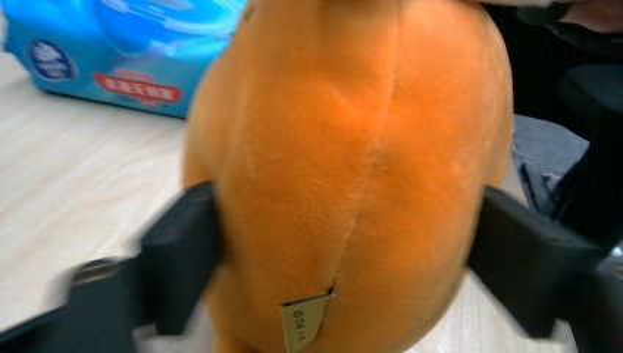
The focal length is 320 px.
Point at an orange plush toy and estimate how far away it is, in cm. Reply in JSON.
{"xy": [351, 122], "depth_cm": 6.2}
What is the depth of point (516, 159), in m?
1.349
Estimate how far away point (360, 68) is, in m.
0.062
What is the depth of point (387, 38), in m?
0.062
